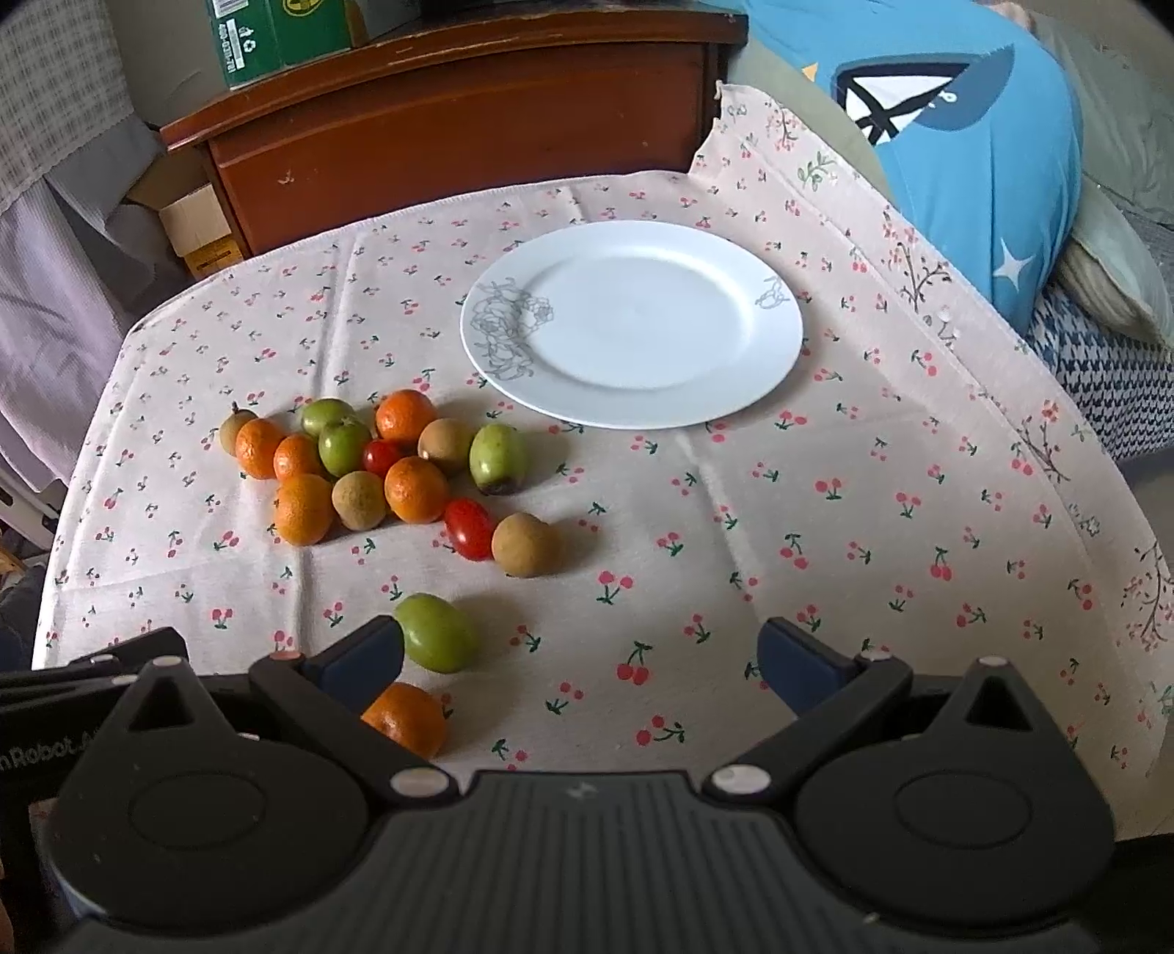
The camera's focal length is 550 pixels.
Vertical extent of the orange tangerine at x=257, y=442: 28 mm
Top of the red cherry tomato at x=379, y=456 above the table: 21 mm
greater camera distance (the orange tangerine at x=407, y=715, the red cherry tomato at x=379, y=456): the red cherry tomato
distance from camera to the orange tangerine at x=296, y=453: 252 mm
